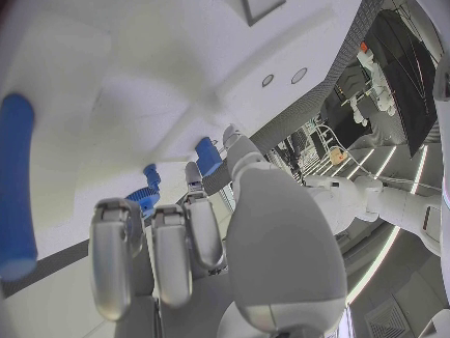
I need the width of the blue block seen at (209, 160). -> Somewhere near 2.2 centimetres.
